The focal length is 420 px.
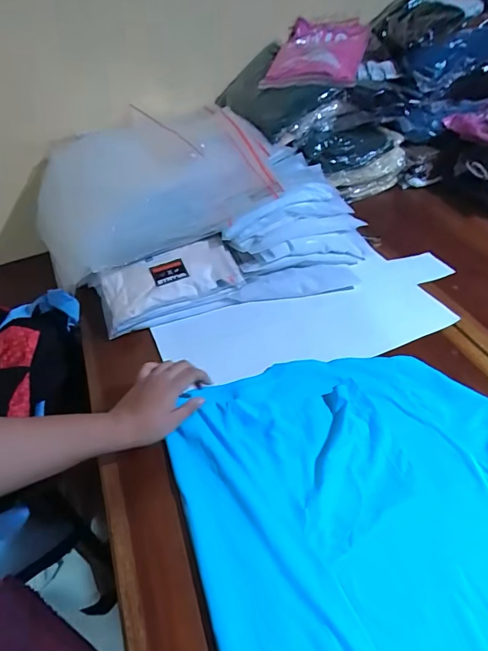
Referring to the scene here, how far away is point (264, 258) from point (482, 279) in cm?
39.2

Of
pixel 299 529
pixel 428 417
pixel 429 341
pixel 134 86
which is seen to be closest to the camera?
pixel 299 529

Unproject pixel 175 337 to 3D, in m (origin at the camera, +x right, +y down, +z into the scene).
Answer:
(-0.121, 0.022, 0.749)

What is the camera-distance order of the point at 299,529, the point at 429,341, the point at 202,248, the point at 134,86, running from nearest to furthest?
the point at 299,529 → the point at 429,341 → the point at 202,248 → the point at 134,86

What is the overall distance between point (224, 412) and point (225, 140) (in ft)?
1.698

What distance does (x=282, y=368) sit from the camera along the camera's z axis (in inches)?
24.87

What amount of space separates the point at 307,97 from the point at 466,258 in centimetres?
44.6

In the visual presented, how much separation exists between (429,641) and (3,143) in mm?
1254

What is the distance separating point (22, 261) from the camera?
105.0 centimetres

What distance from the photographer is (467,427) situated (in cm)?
53.4

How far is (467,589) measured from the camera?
404mm

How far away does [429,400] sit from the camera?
0.572 meters

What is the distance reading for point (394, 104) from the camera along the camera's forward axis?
863 millimetres

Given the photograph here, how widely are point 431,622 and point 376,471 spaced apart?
15.1cm

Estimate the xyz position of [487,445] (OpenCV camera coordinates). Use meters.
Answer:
(0.296, 0.146, 0.511)

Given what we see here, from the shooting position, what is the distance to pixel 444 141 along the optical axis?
37.84 inches

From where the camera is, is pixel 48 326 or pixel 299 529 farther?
pixel 48 326

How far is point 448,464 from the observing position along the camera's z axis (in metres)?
0.504

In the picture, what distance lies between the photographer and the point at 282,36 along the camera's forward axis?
0.956 metres

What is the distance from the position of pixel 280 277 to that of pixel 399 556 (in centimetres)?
49.0

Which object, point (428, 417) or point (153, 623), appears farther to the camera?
point (428, 417)

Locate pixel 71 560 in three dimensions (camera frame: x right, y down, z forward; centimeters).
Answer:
(-44.7, 61.0, 109.2)

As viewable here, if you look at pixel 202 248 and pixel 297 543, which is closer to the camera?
pixel 297 543
